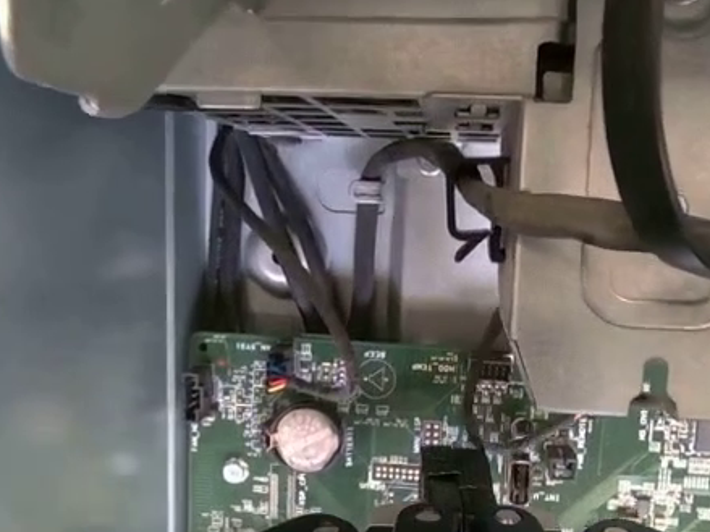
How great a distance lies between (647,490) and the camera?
0.186m

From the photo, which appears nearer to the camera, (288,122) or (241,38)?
(241,38)

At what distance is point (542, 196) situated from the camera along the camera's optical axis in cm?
9.7

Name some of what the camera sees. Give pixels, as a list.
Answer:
- case wall (28, 367)

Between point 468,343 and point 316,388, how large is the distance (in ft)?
0.166

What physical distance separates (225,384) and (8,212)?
92 millimetres

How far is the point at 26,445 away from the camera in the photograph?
13.7 cm

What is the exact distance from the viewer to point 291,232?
8.27 inches

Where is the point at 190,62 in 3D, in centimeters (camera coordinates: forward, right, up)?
(11.4, -2.9, 3.6)

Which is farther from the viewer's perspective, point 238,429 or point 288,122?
point 238,429

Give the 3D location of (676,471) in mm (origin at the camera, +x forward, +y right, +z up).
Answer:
(184, 97, -62)

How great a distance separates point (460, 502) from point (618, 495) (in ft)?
0.291

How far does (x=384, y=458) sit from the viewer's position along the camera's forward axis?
0.198 m

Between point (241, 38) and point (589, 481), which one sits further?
point (589, 481)

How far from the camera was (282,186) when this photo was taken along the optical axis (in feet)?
0.688

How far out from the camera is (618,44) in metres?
0.065

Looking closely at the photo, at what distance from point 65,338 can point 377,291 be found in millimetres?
95

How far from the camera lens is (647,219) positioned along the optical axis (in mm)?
73
